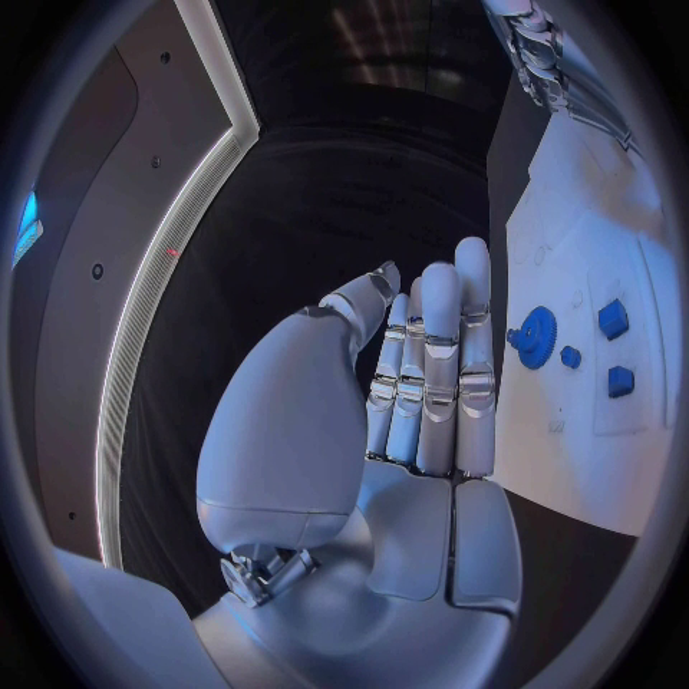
what depth is pixel <233, 254> at
(A) 57 inches
(B) 35 inches
-> (B)
Distance of pixel <257, 323> relative to pixel <226, 264>?
(A) 34 inches
(B) 71 inches
(C) 16 inches
-> (C)
When you look at this picture and think about how far things are from the camera, which would you say is nearer, pixel <450, 184> or pixel <226, 264>?
(A) pixel <226, 264>
(B) pixel <450, 184>
-> (B)
Pixel <409, 195> and pixel <276, 160>: which is further from the camera?
(A) pixel <276, 160>
(B) pixel <409, 195>
-> (A)
i need the depth for pixel <435, 213>
(A) 12 inches
(B) 28 inches
(C) 18 inches
-> (B)
how far is it pixel <233, 254> to pixel <276, 160>
(A) 27 inches
(B) 13 inches
(C) 6 inches
-> (A)
